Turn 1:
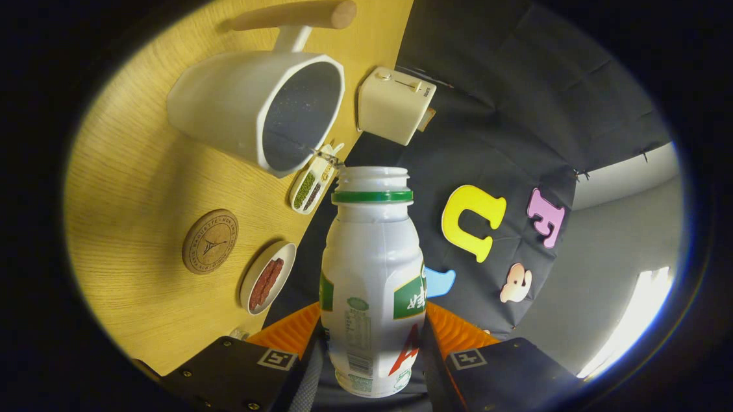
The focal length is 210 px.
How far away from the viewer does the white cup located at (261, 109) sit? 70 mm.
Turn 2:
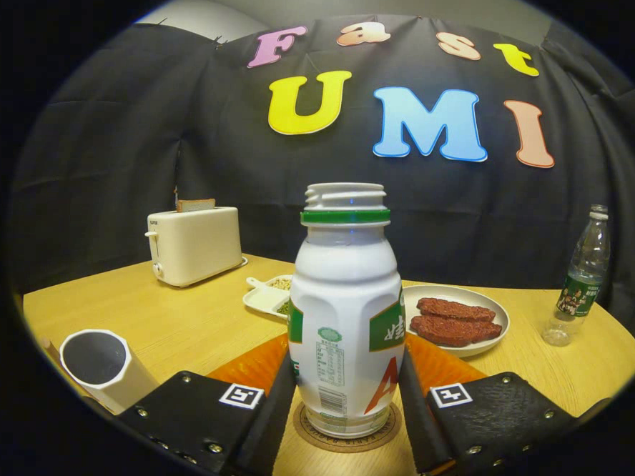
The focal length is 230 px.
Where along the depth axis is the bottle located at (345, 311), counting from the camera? 86 mm.
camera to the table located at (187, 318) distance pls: 332 mm.
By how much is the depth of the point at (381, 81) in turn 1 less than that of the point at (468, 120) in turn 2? 81 mm.
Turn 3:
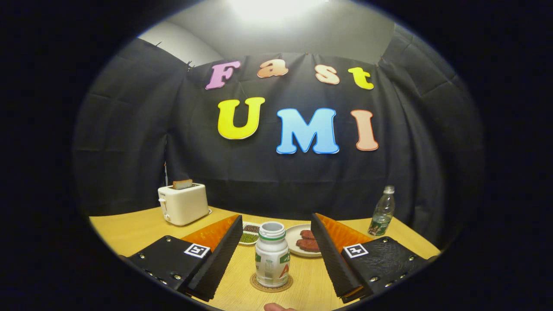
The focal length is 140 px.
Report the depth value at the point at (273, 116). 822 mm.
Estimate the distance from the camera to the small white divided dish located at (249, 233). 418 mm.
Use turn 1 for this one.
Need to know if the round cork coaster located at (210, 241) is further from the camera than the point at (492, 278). No.
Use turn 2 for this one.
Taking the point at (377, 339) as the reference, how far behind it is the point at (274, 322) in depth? 248 mm.
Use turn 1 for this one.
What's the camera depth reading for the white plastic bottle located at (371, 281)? 86 mm.
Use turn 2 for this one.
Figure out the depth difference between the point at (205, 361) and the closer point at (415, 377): 143 mm.
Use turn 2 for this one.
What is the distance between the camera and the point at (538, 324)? 225 mm.
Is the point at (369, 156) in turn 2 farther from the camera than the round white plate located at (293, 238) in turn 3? Yes.
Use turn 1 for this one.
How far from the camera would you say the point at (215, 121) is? 79 mm.
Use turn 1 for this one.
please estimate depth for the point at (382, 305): 86 mm.
